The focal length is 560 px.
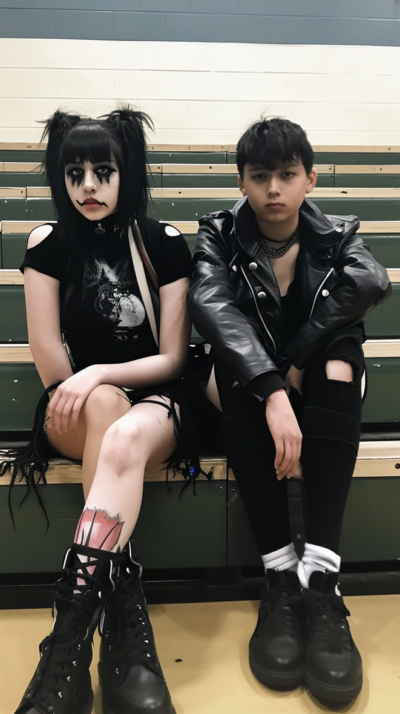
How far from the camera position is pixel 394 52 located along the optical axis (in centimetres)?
341

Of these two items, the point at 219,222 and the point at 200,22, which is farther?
the point at 200,22

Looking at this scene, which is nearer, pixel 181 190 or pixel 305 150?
pixel 305 150

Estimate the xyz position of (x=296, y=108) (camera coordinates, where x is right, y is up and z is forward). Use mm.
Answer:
(574, 1473, 3386)

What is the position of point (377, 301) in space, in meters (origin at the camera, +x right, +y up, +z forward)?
(0.30, 0.09, 0.95)

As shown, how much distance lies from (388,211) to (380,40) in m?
1.88

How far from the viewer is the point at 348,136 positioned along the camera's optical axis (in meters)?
3.45

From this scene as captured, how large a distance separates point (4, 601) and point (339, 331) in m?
0.76

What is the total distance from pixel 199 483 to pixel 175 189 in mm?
1414

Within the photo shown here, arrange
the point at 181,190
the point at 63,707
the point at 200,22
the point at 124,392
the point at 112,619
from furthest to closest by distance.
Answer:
the point at 200,22, the point at 181,190, the point at 124,392, the point at 112,619, the point at 63,707

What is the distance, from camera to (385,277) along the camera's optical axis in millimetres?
948

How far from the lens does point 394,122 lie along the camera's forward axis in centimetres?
347

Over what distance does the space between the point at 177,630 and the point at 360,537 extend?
368 millimetres

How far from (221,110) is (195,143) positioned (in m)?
0.24

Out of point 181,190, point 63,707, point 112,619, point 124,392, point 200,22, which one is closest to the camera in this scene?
point 63,707

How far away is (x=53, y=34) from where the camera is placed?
3.21 m

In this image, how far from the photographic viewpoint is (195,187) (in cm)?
246

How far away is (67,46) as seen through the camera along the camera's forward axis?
3.21m

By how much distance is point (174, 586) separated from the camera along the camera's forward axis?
3.42ft

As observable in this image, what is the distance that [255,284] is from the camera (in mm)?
998

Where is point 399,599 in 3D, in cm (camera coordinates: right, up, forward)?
(36, -44, 103)

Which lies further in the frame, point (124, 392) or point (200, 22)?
point (200, 22)

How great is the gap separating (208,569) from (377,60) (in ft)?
11.0
